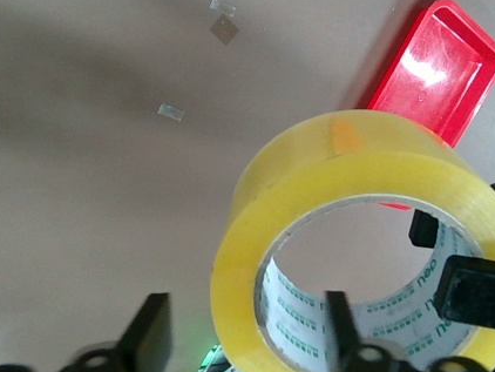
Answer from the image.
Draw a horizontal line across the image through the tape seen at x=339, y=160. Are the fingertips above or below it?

below

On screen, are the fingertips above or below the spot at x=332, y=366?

above

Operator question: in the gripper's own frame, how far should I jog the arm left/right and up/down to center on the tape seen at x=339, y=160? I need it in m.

right by 0.034 metres / up by 0.054 metres

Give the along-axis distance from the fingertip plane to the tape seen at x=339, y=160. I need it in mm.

roughly 14 millimetres

